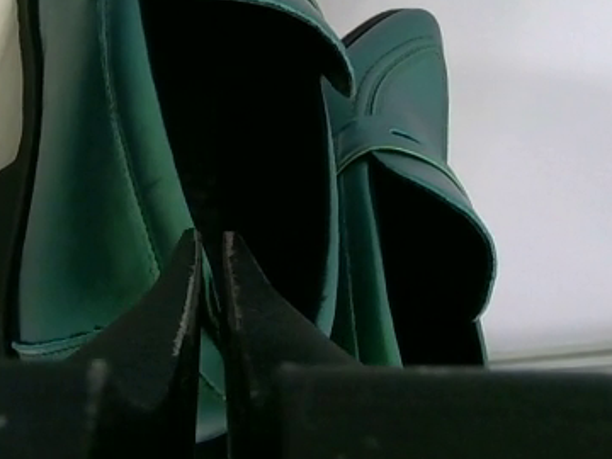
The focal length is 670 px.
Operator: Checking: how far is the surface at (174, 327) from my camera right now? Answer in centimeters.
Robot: 9.2
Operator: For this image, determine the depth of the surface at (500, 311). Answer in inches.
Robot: 34.0
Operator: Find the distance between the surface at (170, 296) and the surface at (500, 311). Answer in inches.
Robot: 31.8
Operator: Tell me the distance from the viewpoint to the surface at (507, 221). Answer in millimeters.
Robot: 659
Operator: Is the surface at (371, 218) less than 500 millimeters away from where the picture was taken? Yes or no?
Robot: yes
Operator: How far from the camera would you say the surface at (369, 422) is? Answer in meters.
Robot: 0.035
